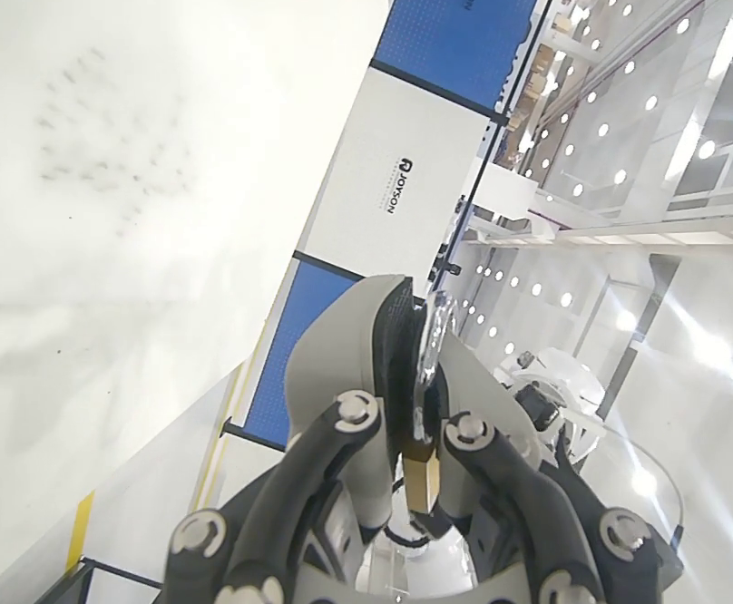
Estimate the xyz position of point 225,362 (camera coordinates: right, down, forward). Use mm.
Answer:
(-201, 87, 646)

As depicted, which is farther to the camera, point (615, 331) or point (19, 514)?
point (615, 331)

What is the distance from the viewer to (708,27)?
18.769 feet

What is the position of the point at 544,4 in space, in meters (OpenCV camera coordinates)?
(1.231, -2.083, 2.923)

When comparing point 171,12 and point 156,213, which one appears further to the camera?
point 156,213

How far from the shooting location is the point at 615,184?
25.019 ft

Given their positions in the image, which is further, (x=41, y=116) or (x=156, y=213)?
(x=156, y=213)

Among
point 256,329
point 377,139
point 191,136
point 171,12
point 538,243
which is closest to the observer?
point 171,12

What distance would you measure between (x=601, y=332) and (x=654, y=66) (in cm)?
475.2

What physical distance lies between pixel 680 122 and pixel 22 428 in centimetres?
828.7

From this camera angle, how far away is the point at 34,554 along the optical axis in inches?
70.76

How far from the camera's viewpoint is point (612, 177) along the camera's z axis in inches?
303.17

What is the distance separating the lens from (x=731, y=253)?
19.202 feet

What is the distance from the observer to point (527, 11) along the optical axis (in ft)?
9.687

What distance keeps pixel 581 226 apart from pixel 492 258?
6.501 ft

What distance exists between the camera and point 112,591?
272.5 cm

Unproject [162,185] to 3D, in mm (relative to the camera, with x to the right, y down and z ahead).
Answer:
(-127, -73, 289)

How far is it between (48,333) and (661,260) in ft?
27.249

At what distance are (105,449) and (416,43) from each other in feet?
11.167

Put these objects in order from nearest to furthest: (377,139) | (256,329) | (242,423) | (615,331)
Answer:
(256,329) → (377,139) → (242,423) → (615,331)

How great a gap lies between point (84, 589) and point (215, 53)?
2.757 m

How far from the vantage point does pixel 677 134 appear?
6217 mm

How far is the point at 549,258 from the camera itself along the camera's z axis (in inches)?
336.85
